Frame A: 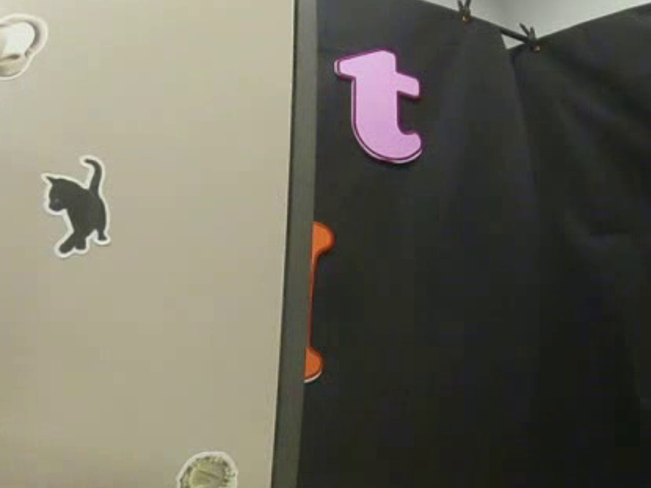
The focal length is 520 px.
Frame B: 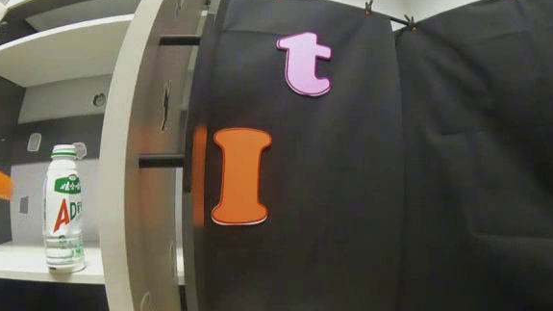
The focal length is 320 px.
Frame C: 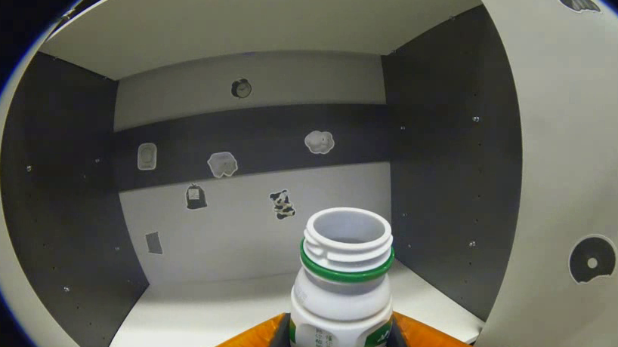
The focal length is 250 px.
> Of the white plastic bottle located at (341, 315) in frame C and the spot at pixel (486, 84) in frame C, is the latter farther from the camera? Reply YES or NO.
YES
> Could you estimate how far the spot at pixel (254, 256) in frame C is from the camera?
Around 0.388 m.
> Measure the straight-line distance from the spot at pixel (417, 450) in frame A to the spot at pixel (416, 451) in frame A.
approx 0.004 m
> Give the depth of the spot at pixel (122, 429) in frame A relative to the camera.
The camera is 0.259 m from the spot at pixel (122, 429) in frame A.
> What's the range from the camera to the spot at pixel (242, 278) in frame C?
About 0.386 m from the camera.
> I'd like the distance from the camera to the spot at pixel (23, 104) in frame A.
About 0.251 m from the camera.
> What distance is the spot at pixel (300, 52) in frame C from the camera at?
Somewhere near 0.379 m.
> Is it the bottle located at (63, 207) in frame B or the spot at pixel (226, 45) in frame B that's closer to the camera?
Closer: the bottle located at (63, 207) in frame B
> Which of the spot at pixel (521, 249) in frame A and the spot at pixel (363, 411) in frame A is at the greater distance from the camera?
Probably the spot at pixel (521, 249) in frame A.
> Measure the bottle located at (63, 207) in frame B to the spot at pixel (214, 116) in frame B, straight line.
Straight line: 0.605 m.
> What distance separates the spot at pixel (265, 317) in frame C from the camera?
The camera is 0.273 m from the spot at pixel (265, 317) in frame C.
